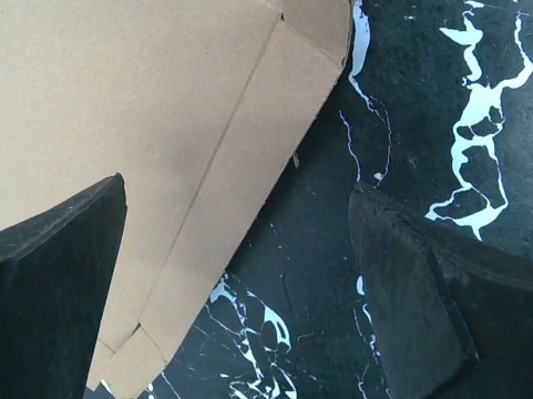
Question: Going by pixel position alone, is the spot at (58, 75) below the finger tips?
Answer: No

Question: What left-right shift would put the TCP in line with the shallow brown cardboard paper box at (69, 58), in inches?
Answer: Left 3.0 in

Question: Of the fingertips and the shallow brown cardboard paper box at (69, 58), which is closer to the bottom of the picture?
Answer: The fingertips

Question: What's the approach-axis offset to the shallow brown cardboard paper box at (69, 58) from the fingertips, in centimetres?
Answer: 7.1 cm

